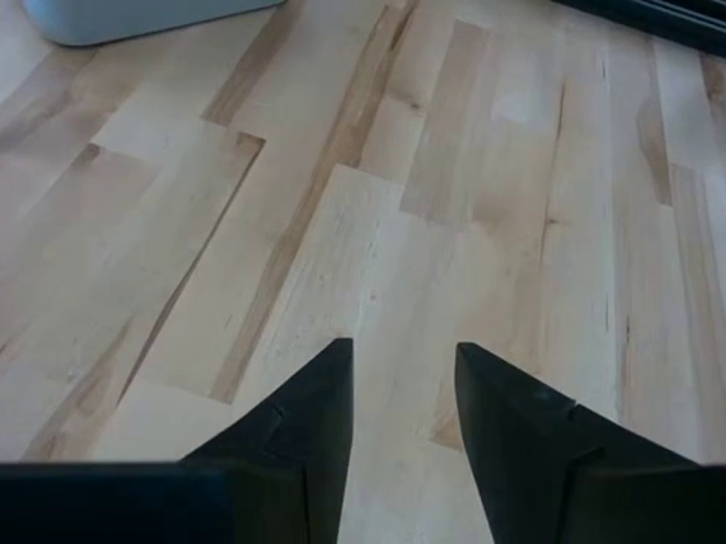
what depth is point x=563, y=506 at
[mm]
about 60 mm
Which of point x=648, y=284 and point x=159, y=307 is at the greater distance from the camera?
point x=648, y=284
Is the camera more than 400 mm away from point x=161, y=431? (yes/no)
no
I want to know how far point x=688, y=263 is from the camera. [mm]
about 304 mm
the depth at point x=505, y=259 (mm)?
about 279 mm
